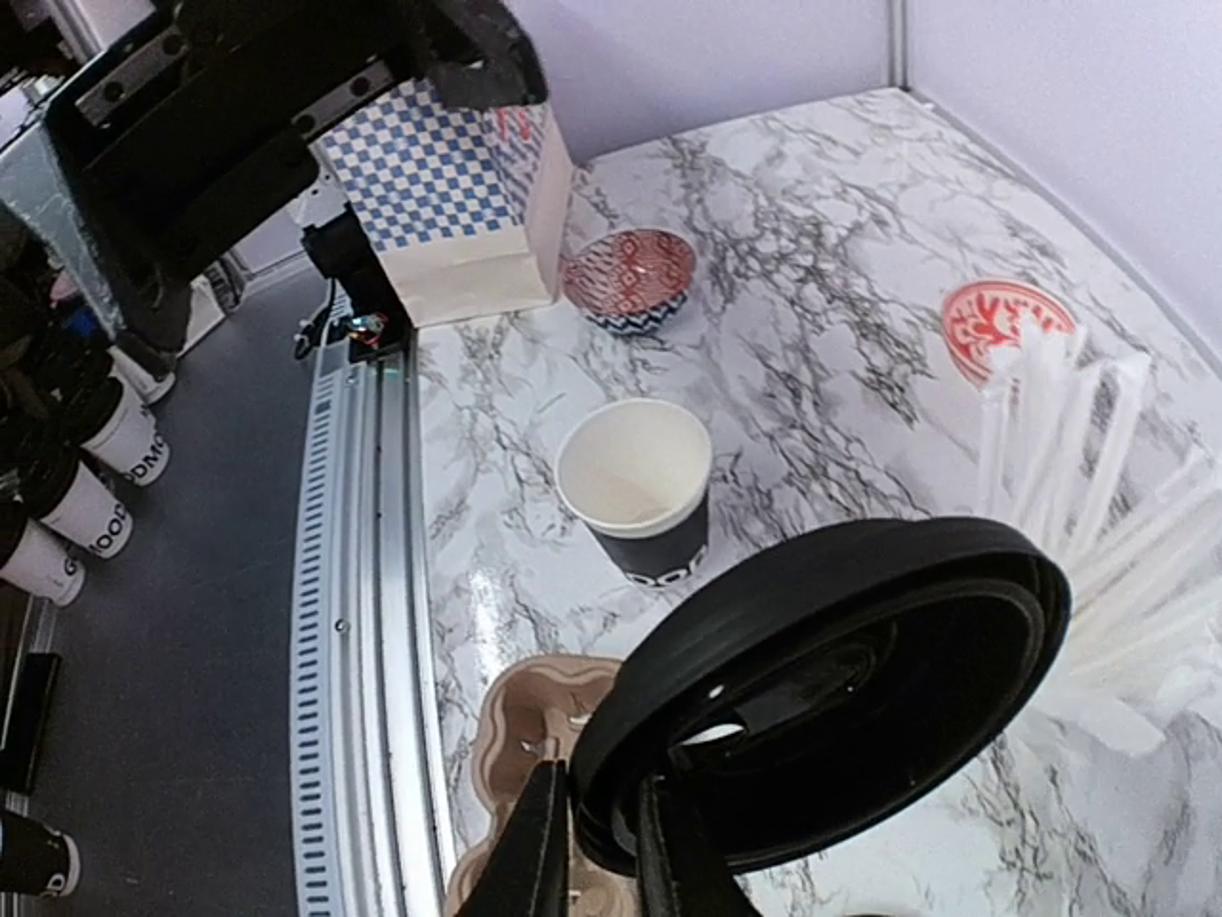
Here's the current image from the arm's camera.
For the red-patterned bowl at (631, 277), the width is 115 millimetres.
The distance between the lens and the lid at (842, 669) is 121 millimetres.
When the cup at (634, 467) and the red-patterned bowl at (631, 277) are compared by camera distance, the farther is the red-patterned bowl.
